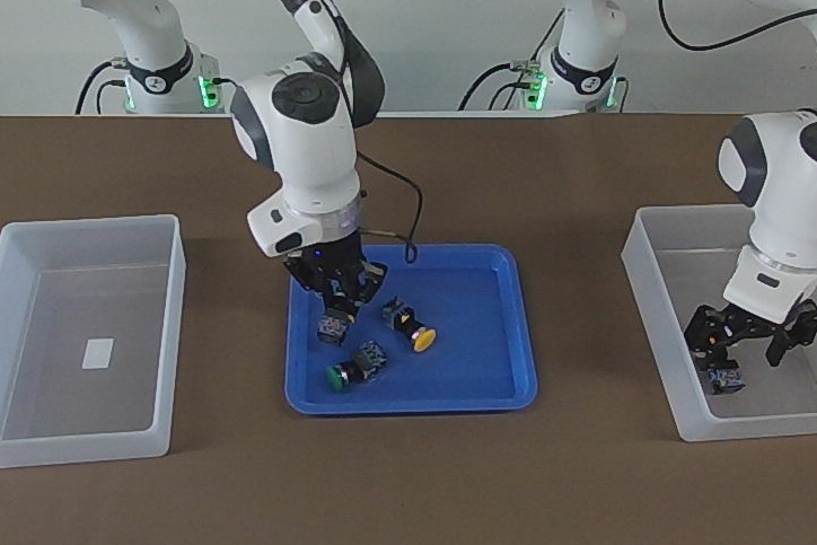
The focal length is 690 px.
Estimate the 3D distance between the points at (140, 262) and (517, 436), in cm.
60.2
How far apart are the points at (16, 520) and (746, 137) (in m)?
0.947
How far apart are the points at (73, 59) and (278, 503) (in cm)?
148.8
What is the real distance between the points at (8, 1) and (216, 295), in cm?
120.9
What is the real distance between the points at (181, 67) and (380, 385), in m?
0.727
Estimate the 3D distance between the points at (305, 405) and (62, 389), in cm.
32.7
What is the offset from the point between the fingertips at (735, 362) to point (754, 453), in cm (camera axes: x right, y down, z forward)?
2.4, 11.7, -0.2
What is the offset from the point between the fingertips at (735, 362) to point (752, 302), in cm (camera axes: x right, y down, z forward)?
-7.0, -9.1, -17.2
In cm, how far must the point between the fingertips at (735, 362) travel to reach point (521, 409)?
28.1
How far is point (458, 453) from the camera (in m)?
0.887
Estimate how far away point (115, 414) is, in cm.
90.6
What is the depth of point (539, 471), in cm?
87.6
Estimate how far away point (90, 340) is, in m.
0.969
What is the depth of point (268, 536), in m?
0.823
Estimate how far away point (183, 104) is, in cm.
133.8
